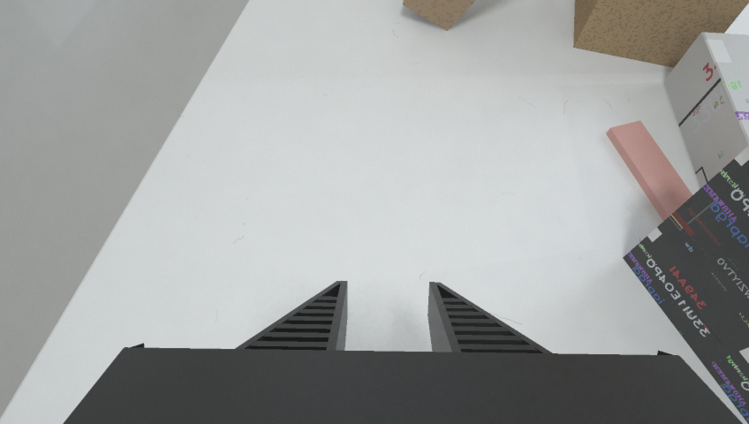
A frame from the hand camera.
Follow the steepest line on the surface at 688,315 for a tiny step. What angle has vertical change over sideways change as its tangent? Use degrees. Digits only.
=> 90
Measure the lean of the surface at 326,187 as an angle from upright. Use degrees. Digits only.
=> 90
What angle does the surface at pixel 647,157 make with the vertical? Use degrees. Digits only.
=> 90
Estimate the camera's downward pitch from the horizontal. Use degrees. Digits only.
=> 60
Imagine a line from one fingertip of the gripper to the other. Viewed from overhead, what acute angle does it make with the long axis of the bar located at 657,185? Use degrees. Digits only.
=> 71
